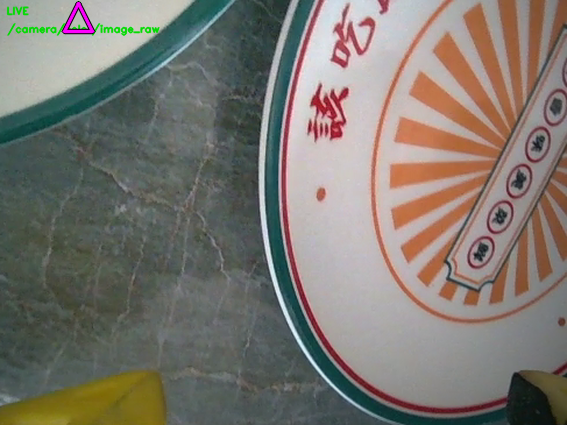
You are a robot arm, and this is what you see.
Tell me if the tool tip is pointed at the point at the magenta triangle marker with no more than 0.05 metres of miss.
No.
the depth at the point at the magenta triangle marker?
I'd estimate 0.076 metres.
